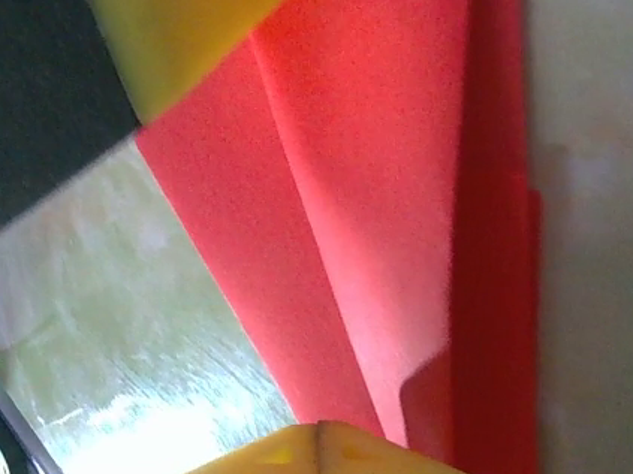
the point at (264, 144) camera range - 4.2 inches
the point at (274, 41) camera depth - 3.7 inches
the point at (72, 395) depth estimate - 9.4 inches
